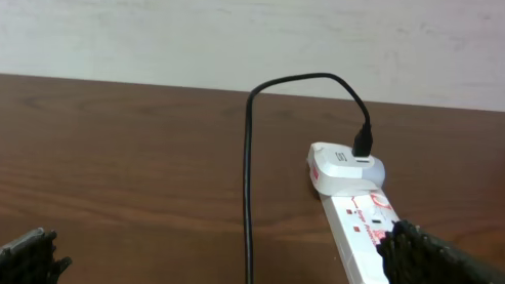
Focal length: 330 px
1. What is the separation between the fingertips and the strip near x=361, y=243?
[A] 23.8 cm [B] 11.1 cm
[A]
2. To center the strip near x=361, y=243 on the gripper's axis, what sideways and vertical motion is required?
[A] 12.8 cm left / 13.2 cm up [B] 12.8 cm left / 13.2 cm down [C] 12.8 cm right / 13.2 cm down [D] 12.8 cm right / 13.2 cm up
[C]
